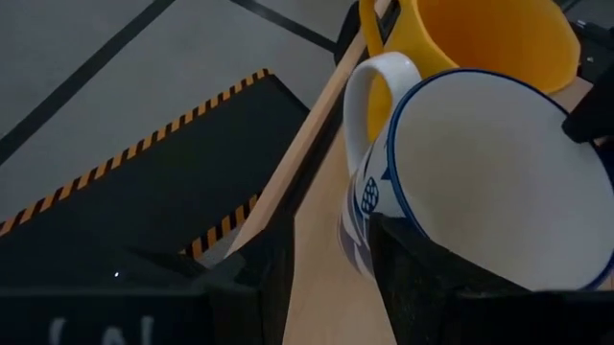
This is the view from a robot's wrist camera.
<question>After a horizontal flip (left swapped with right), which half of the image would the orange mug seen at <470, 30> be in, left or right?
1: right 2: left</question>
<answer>2: left</answer>
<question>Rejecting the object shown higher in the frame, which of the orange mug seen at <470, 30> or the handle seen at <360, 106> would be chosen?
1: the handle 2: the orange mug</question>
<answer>1: the handle</answer>
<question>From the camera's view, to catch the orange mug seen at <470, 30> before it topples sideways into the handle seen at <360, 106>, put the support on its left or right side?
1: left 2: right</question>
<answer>1: left</answer>
